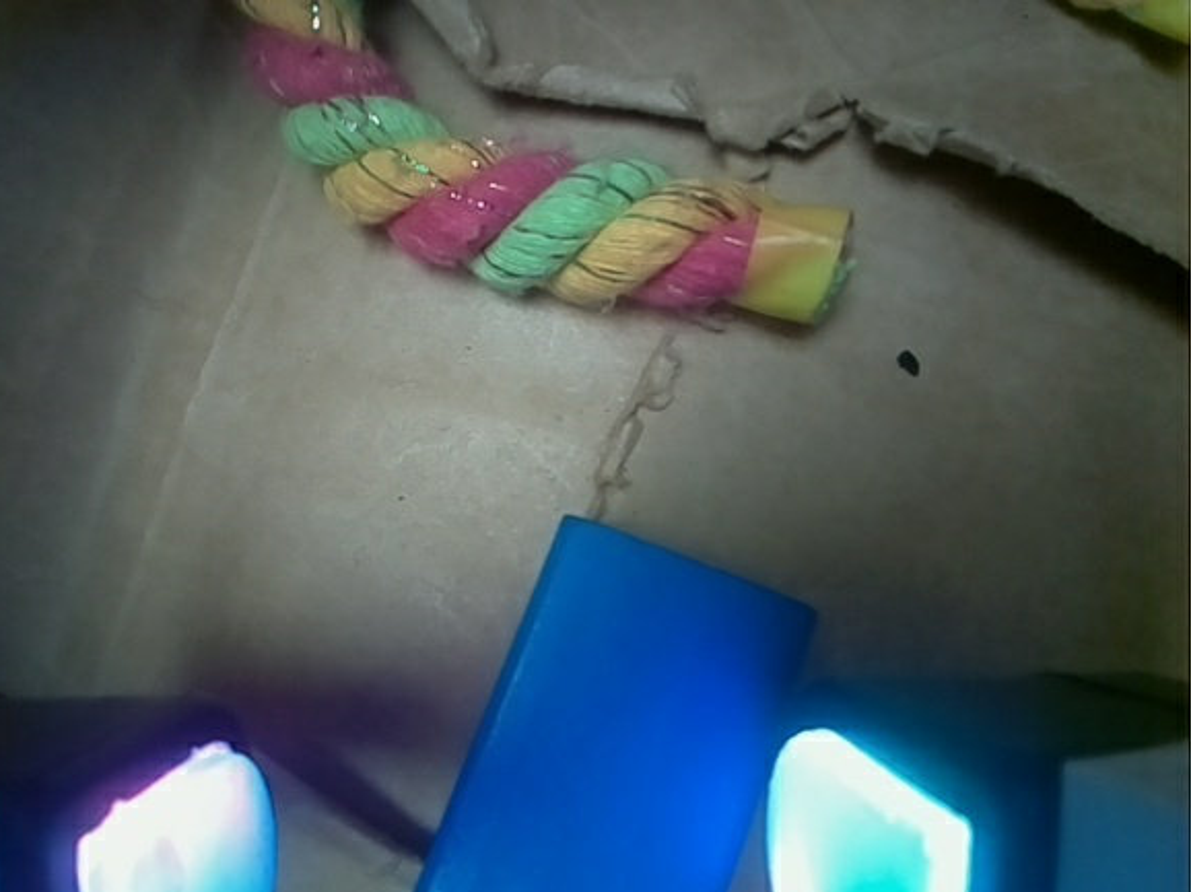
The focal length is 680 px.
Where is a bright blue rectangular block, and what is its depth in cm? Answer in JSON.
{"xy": [613, 777], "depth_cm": 7.0}
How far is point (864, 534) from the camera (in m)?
0.087
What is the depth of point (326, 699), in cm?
9.4
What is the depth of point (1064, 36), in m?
0.088
